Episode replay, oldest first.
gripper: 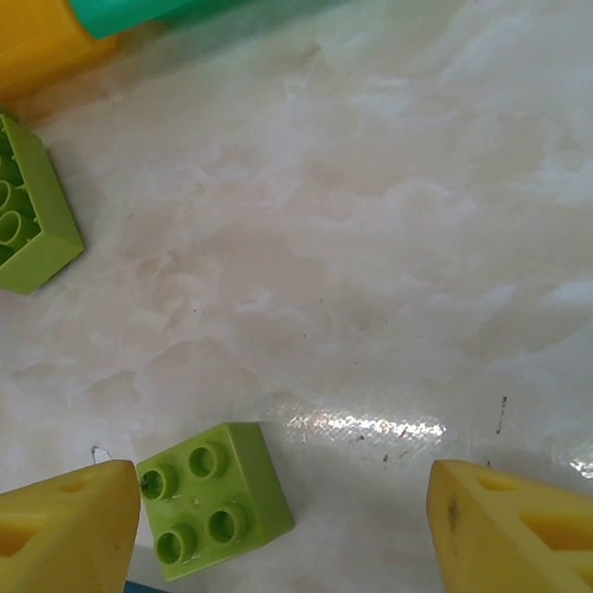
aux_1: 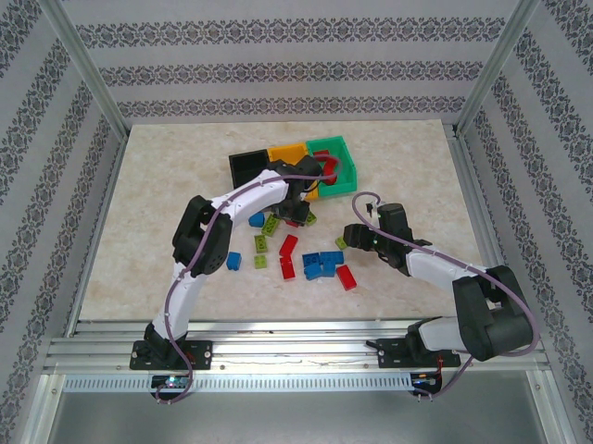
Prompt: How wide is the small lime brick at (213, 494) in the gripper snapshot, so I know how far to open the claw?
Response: 35 millimeters

